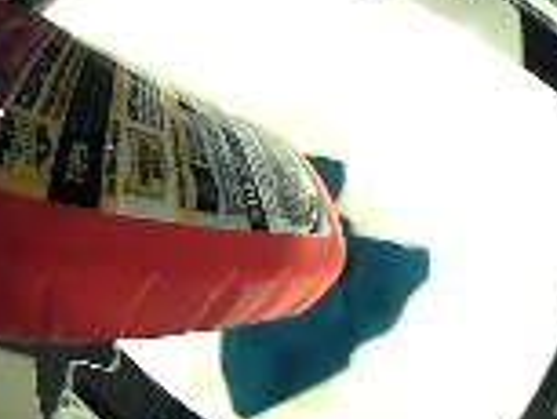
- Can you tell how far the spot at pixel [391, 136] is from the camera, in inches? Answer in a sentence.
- From the lens, the spot at pixel [391, 136] is about 17.7 in away.
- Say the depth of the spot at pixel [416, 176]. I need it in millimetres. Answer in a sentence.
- The distance from the camera to the spot at pixel [416, 176] is 430 mm.
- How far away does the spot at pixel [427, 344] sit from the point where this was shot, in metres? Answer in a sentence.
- The camera is separated from the spot at pixel [427, 344] by 0.377 m.
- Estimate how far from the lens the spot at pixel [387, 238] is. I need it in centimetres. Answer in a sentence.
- The spot at pixel [387, 238] is at a depth of 41.8 cm.
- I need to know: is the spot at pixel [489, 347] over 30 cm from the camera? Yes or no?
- Yes.
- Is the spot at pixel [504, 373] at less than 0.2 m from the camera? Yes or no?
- No.
